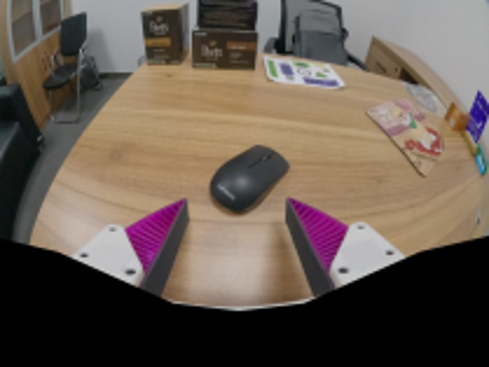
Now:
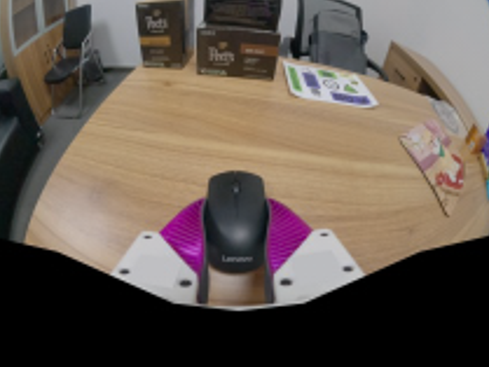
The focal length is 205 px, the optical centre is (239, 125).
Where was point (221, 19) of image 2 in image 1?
[210, 23]
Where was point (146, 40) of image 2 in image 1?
[150, 42]
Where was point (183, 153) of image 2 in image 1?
[185, 121]
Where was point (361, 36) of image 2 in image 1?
[341, 33]
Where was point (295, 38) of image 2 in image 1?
[279, 38]
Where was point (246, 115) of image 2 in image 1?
[233, 95]
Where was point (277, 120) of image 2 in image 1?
[256, 97]
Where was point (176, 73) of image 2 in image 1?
[175, 68]
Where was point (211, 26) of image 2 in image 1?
[203, 29]
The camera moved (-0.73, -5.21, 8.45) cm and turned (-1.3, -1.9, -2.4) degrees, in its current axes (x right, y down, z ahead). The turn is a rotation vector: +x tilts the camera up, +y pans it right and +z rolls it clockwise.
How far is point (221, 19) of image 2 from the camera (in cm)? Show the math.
In image 1: (210, 23)
Lens distortion: too large to triangulate
Estimated depth ≈ 32.1 cm
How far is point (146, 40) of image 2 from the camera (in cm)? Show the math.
In image 1: (150, 42)
Lens distortion: too large to triangulate
Estimated depth ≈ 35.4 cm
